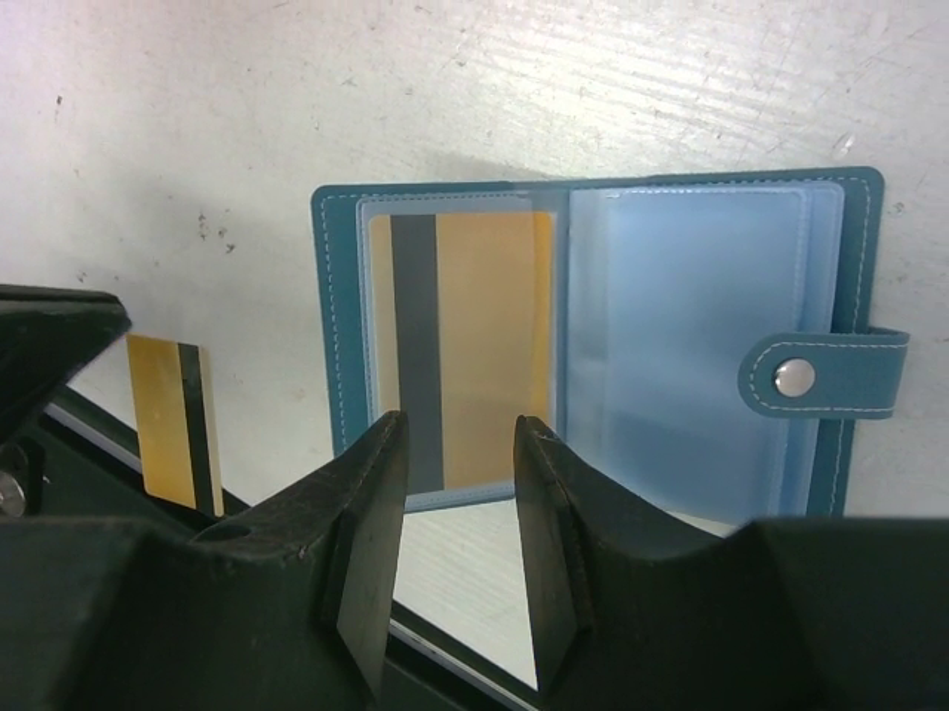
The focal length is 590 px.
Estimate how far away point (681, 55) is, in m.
0.159
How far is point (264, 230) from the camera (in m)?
0.231
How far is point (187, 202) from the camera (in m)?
0.244
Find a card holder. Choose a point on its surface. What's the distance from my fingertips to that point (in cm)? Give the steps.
Where the fingertips would meet: at (459, 427), depth ≈ 14.9 cm
Card holder: at (614, 310), depth ≈ 17.1 cm
Ahead = object depth - fingertip depth = 17.1 - 14.9 = 2.2 cm
Right of the fingertips ≈ 4.5 cm
Down from the fingertips ≈ -3.1 cm
Distance = √(ahead² + right² + down²) = √(2.2² + 4.5² + (-3.1)²) = 5.9 cm
